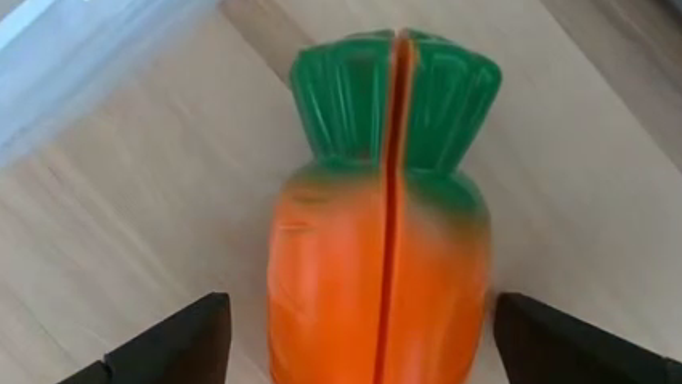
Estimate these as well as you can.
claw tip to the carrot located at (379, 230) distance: 3 cm
